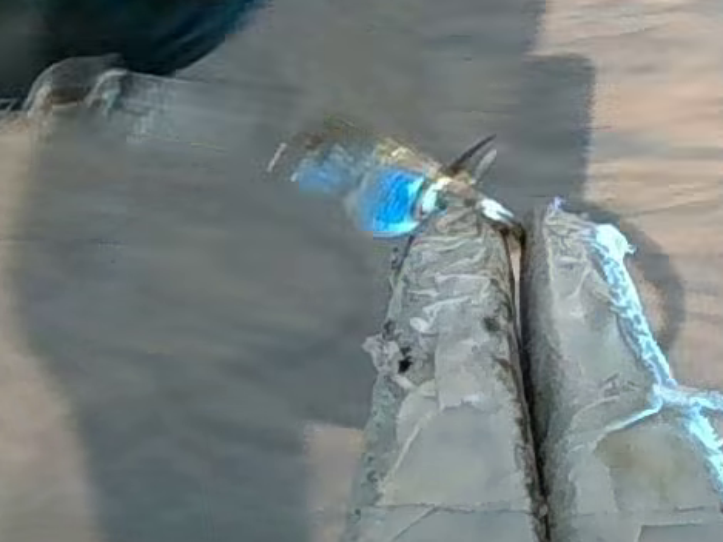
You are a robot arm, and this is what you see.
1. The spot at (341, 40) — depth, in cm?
The spot at (341, 40) sits about 28.4 cm away.
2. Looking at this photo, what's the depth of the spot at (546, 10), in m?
0.275 m, roughly.
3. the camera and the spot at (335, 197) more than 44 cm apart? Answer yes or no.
No.
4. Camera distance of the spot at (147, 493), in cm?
Approximately 38.6 cm.
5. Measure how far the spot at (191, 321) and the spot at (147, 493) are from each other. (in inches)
Somewhere around 3.4 in.
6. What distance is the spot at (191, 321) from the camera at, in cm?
34.0 cm or so.
